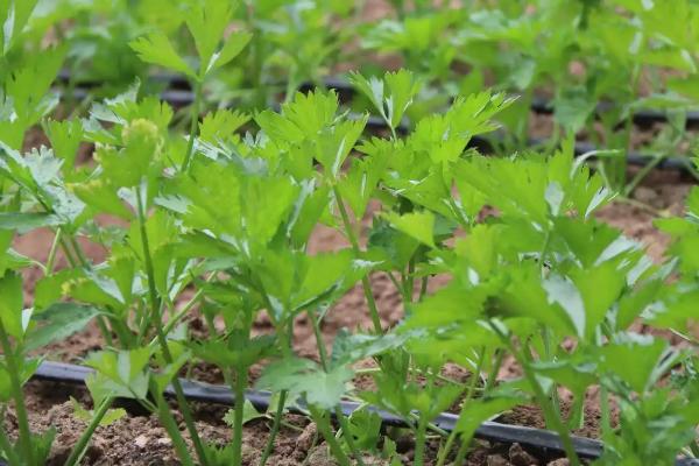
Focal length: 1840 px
please estimate depth for the black drip irrigation hose at (x=403, y=126)
(A) 6.2 feet (B) 8.8 feet
=> (B) 8.8 feet
